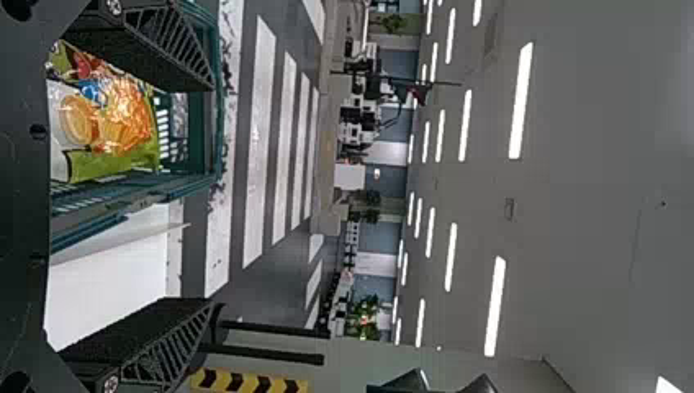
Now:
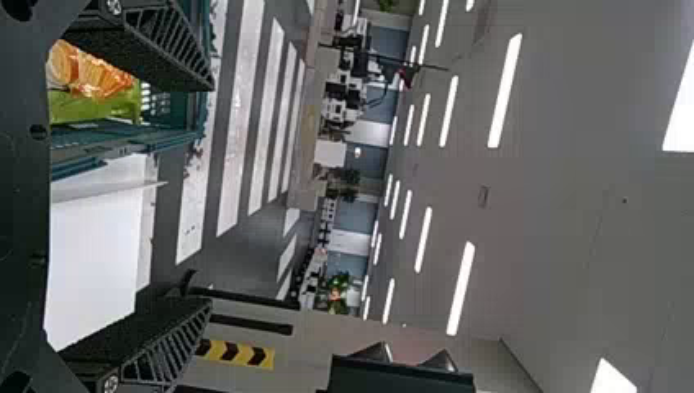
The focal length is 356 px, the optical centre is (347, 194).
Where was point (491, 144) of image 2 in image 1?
[513, 155]
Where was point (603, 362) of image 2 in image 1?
[661, 381]
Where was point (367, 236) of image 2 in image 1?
[393, 257]
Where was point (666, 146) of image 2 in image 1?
out of view
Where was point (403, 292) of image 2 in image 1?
[434, 313]
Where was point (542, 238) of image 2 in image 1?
[576, 248]
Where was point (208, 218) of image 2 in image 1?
[234, 251]
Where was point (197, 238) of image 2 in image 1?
[224, 271]
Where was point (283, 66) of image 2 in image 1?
[298, 96]
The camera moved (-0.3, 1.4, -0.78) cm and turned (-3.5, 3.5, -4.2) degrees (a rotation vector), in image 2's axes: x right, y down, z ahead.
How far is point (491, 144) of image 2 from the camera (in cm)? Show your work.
Same point in image 1: (513, 155)
Lens distortion: small
Corrected for the turn = (513, 155) rotated by (3.5, -3.5, 4.2) degrees = (491, 145)
Parallax in y = 145 - 144 = 1 px, too small to triangulate
Estimated depth ≈ 412.2 cm
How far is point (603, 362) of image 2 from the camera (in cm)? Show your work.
Same point in image 1: (661, 381)
Lens distortion: small
Corrected for the turn = (661, 381) rotated by (3.5, -3.5, 4.2) degrees = (603, 366)
Parallax in y = 366 - 362 = 4 px, too small to triangulate
Estimated depth ≈ 198.0 cm
